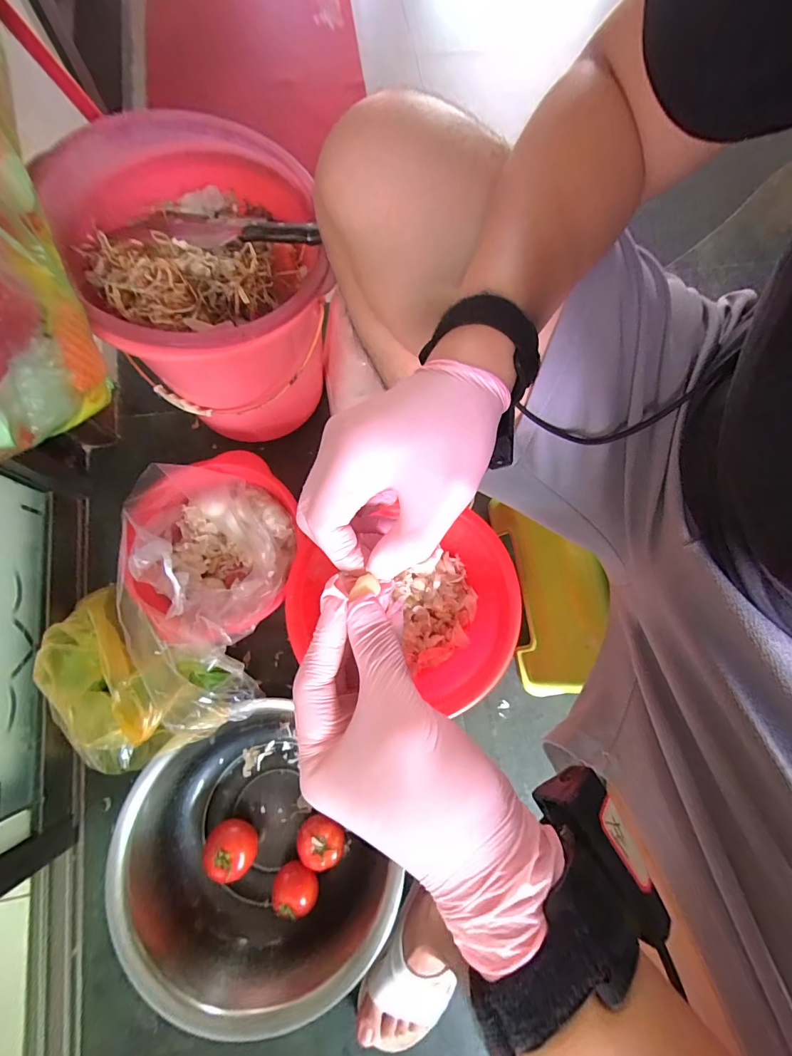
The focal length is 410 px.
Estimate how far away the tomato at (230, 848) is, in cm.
60.5
